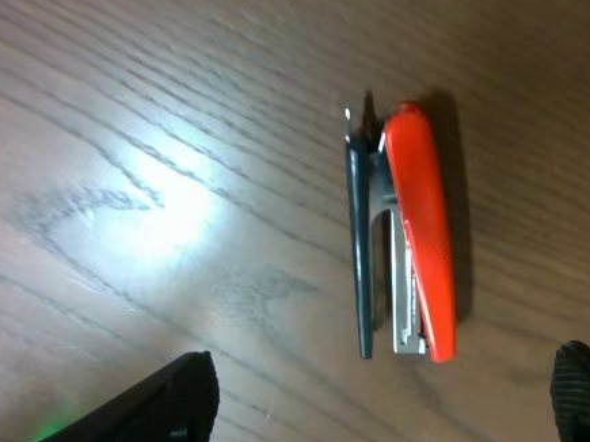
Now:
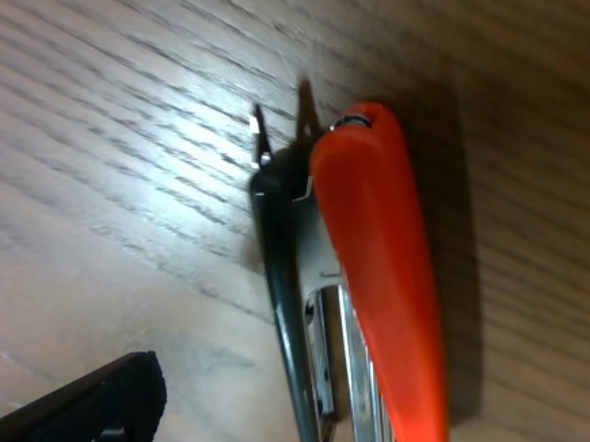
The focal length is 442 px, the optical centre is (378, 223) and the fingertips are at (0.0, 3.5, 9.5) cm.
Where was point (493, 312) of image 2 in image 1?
[478, 236]
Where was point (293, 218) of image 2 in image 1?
[369, 167]
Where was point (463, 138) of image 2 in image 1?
[460, 127]
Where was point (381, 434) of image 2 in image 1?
[412, 315]
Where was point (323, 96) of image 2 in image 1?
[379, 101]
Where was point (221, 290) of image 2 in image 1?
[299, 232]
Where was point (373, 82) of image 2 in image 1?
[409, 93]
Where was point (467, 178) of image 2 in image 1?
[462, 149]
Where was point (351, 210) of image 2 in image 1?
[407, 156]
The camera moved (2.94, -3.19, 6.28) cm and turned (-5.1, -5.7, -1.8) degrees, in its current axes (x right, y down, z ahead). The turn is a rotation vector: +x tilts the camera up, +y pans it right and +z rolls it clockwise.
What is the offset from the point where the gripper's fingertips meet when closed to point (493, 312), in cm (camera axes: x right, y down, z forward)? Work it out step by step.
Match in image 1: (478, 236)
Lens distortion: small
Corrected for the turn = (478, 236) rotated by (5.1, 5.7, 1.8) degrees = (526, 200)
Disparity in y = 200 - 312 = -112 px
Pixels from centre = 200 - 223 = -23 px
Depth = (focal length · move down - pixels from centre · move ahead) / disparity = (442 · (-3.19) - (-23) · 6.28) / (-112) = (-1409.98 - (-144.44)) / (-112) = -1265.54 / (-112) = 11.3 cm
Right of the camera = (x - centre x) · depth / focal length = (493 - 378) · 11.3 / 442 = 2.9 cm
Down from the camera = (y - centre y) · depth / focal length = (312 - 223) · 11.3 / 442 = 2.3 cm
From the fingertips = (right, down, depth) - fingertips = (2.9, 2.3, 11.3) - (0.0, 3.5, 9.5) = (2.9, -1.2, 1.8) cm
Between the fingers? no
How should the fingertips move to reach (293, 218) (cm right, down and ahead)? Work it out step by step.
Match in image 1: (369, 167)
Lens distortion: small
Corrected for the turn = (369, 167) rotated by (5.1, 5.7, 1.8) degrees = (416, 127)
Disparity in x = 416 - 293 = 123 px
Pixels from centre = 416 - 378 = 38 px
Depth = (focal length · move right - pixels from centre · move ahead) / disparity = (442 · 2.94 - 38 · 6.28) / 123 = (1299.48 - 238.64) / 123 = 1060.84 / 123 = 8.6 cm
Right of the camera = (x - centre x) · depth / focal length = (293 - 378) · 8.6 / 442 = -1.7 cm
Down from the camera = (y - centre y) · depth / focal length = (218 - 223) · 8.6 / 442 = -0.1 cm
From the fingertips = (right, down, depth) - fingertips = (-1.7, -0.1, 8.6) - (0.0, 3.5, 9.5) = (-1.7, -3.6, -0.9) cm
Between the fingers? no
